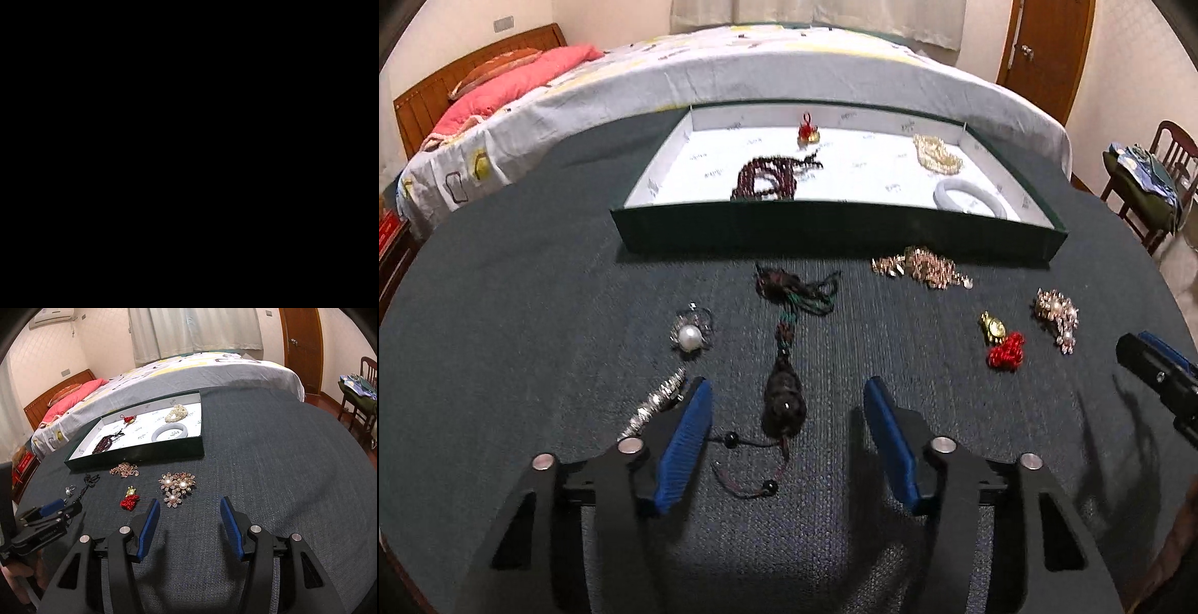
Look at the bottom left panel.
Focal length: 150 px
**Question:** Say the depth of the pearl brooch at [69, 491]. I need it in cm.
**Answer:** That's 21.0 centimeters.

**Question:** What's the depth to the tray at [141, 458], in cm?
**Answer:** Roughly 22.7 centimeters from the viewpoint.

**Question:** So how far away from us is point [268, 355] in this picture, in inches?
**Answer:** I'd estimate 50.6 inches.

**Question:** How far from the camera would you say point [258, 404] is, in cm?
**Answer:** 31.7 centimeters.

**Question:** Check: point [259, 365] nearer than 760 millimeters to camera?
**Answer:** Yes

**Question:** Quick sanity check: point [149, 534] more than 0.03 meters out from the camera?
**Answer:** Yes

